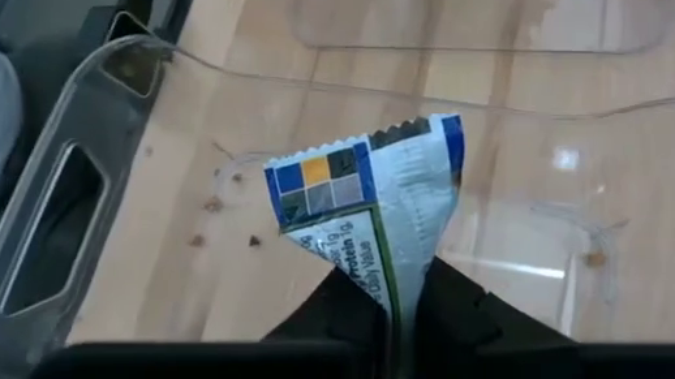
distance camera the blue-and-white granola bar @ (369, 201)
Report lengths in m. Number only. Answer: 0.080
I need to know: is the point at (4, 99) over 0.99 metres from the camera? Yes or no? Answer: no
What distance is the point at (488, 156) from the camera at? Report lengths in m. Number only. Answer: 0.229
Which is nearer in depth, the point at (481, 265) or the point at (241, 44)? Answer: point at (481, 265)
